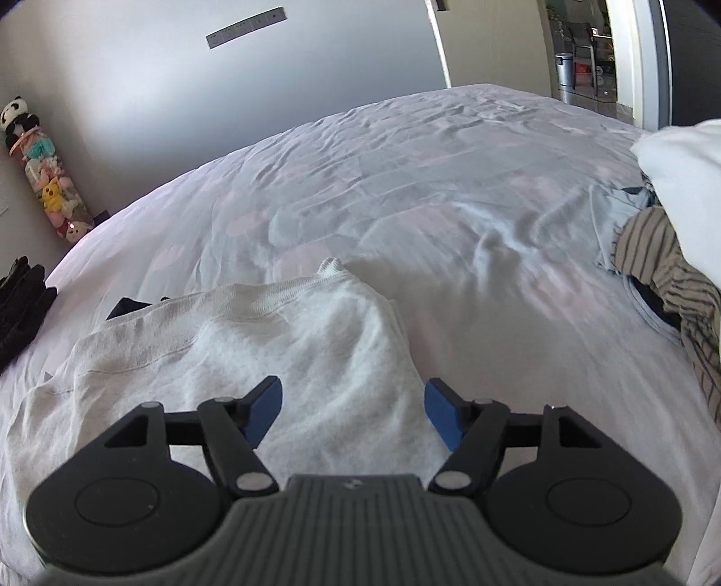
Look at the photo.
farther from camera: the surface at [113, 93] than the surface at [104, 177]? No
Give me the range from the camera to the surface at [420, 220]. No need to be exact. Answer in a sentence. The surface at [420, 220] lies at roughly 37 cm from the camera.
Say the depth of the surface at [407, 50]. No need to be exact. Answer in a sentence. From where the picture was taken, the surface at [407, 50] is about 145 cm away.
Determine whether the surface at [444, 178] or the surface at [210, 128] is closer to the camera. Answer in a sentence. Of the surface at [444, 178] and the surface at [210, 128], the lower depth value goes to the surface at [444, 178].
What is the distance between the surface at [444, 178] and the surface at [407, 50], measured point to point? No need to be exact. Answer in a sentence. A straight line from the surface at [444, 178] to the surface at [407, 50] would be 160 cm long.
